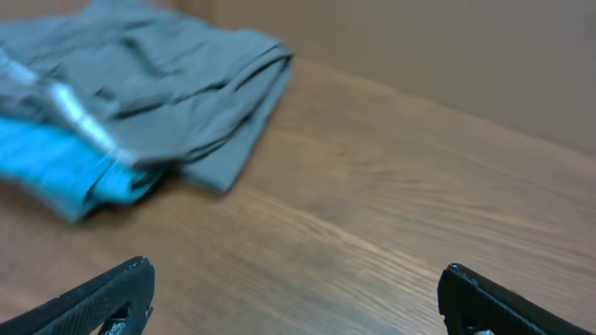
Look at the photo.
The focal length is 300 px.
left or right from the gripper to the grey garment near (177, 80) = left
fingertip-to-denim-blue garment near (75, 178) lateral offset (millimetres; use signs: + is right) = -164
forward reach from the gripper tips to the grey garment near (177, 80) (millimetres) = 243
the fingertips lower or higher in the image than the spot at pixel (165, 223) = lower
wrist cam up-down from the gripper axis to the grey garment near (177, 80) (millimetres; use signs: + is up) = 18
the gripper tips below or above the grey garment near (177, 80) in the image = below
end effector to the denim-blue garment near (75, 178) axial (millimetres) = 123
